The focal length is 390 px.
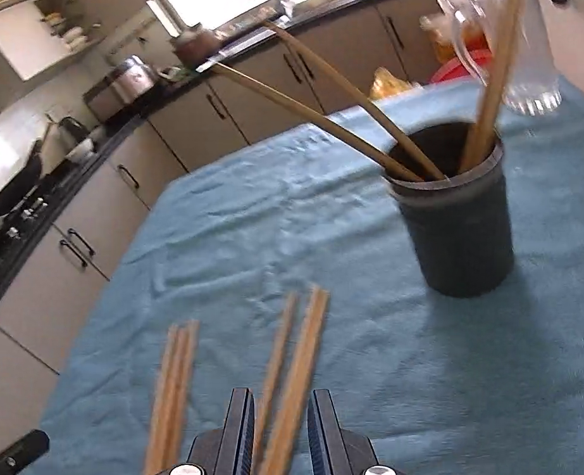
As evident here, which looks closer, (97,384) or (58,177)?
(97,384)

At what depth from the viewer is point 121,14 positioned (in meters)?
1.78

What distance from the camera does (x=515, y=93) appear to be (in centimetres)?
39.6

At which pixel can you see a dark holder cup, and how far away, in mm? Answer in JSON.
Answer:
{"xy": [458, 216], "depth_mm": 212}

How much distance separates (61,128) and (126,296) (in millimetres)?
1686

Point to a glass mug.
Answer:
(531, 52)

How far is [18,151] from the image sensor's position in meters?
1.53

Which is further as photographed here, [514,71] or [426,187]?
[514,71]

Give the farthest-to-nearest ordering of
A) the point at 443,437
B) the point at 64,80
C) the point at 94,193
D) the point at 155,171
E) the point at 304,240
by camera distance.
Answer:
the point at 64,80
the point at 155,171
the point at 94,193
the point at 304,240
the point at 443,437

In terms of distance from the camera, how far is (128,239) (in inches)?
54.59

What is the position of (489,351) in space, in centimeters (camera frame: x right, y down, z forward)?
(12.7, 6.8, 21.7)

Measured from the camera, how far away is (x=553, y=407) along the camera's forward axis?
0.17 m

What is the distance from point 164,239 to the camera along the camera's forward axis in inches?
21.90

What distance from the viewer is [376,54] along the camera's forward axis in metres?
1.33

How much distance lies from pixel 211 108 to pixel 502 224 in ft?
5.07

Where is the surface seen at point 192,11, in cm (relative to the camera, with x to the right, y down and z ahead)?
(-52.9, -129.2, 187.4)

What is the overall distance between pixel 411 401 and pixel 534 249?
151mm

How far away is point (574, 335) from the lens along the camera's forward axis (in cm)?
19.3

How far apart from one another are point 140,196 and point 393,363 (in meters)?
1.46
